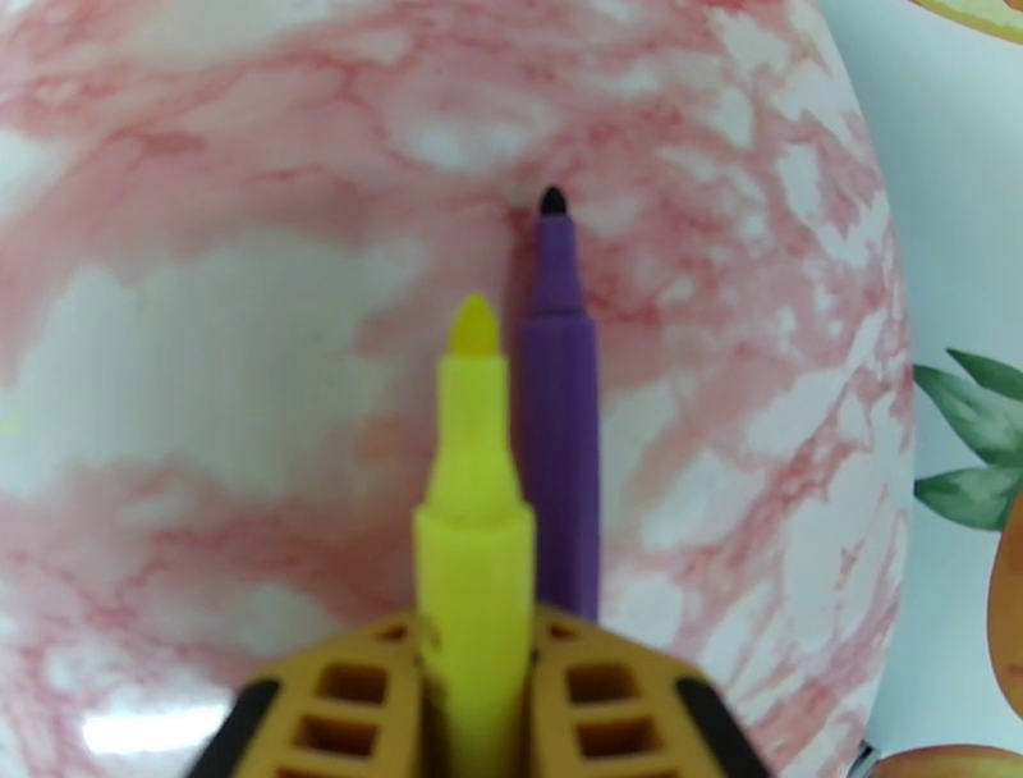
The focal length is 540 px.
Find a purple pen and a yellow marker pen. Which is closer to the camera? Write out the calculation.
Purple pen: pixel (559, 333), depth: about 9.5 cm
Yellow marker pen: pixel (473, 731), depth: about 5.8 cm
Comparison: 5.8 < 9.5
Closer to the camera: yellow marker pen
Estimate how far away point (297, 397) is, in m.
0.09
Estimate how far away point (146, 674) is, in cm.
7.8
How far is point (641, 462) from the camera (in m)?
0.12
